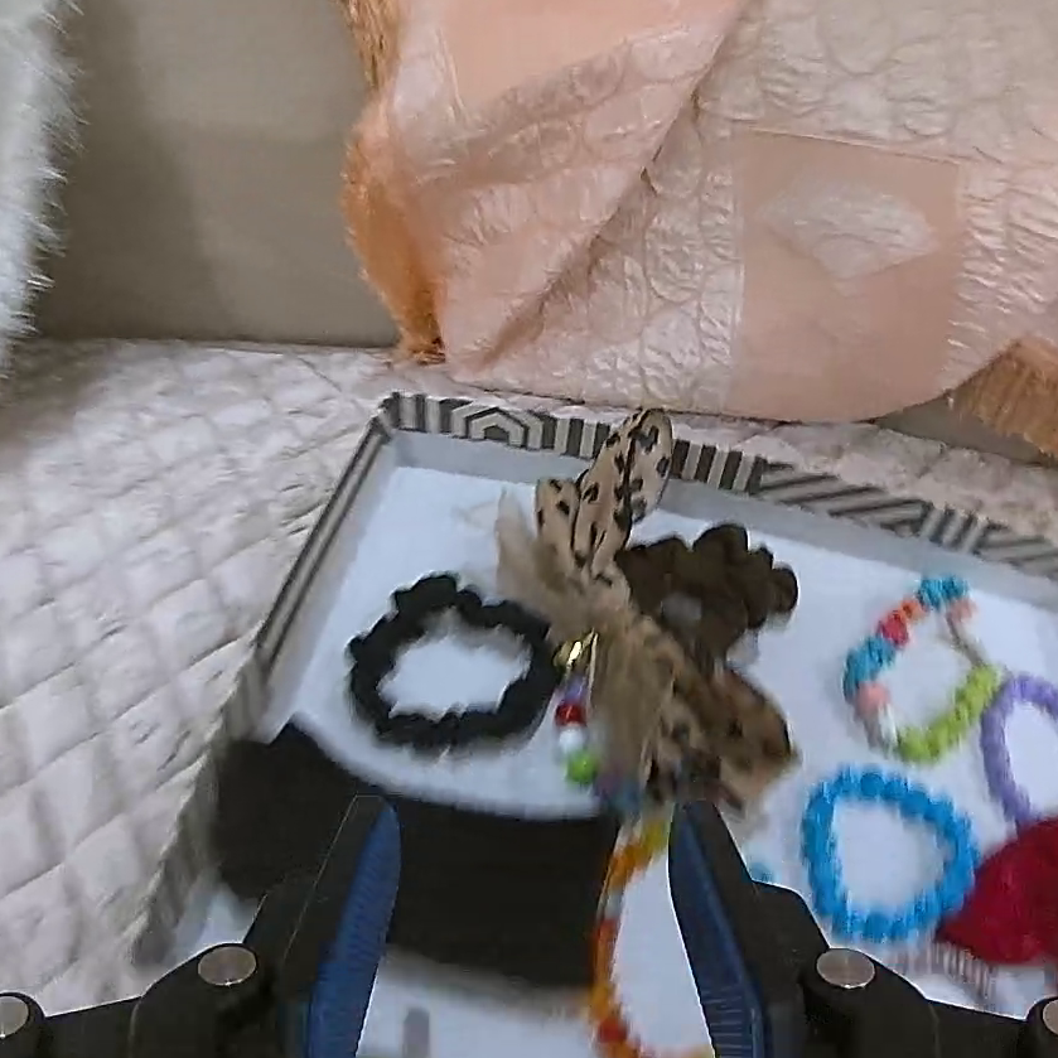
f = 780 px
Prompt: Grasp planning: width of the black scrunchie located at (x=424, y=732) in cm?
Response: around 6.6 cm

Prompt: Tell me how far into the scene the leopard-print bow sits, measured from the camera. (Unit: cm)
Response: around 21.6 cm

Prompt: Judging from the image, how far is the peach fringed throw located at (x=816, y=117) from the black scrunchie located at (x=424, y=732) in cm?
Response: around 29.0 cm

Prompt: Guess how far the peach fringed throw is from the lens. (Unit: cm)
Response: around 25.6 cm

